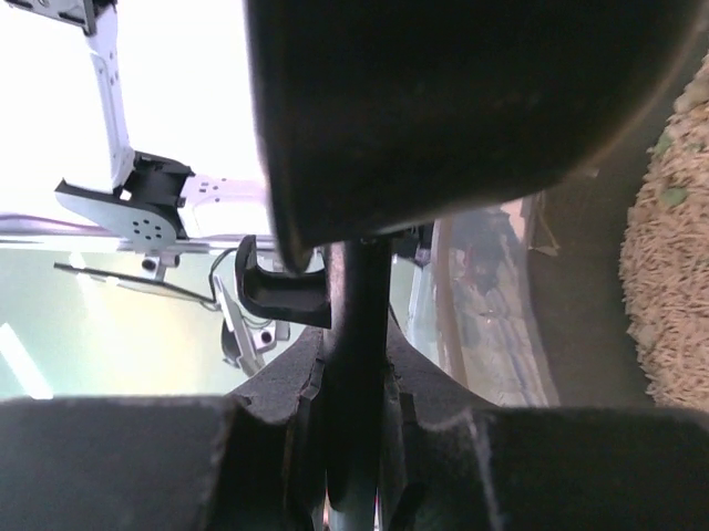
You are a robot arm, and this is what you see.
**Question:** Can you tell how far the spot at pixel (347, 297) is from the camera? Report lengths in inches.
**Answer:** 3.4 inches.

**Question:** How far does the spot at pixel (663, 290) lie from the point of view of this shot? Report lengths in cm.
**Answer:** 18.1 centimetres.

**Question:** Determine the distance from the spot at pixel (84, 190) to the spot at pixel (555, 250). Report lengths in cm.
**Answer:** 46.2 centimetres.

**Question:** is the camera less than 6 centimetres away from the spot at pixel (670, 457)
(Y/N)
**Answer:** Y.

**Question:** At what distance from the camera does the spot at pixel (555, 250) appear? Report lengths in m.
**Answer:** 0.213 metres.

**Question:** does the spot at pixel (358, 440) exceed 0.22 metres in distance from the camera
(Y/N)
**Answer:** N.

